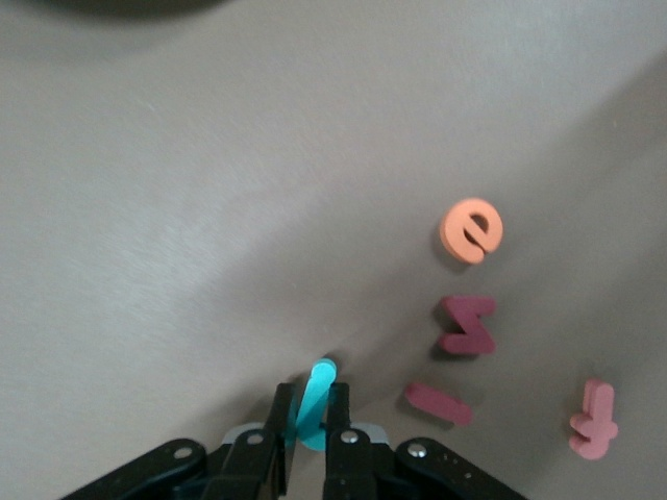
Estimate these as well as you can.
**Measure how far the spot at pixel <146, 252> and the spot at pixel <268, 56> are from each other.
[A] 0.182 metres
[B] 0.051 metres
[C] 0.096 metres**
C

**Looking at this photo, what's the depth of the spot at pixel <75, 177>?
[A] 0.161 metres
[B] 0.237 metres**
A

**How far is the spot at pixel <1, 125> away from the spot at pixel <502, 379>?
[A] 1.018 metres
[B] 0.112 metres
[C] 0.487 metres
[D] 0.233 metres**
D

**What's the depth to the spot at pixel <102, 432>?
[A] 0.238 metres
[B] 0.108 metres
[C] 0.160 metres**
C

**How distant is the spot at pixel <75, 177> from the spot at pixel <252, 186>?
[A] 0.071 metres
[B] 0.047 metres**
A

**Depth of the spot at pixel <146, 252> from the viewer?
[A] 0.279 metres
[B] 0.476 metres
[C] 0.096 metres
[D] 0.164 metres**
D

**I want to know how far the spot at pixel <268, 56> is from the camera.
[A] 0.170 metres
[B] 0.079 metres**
A

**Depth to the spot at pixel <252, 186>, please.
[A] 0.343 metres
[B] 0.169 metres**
B

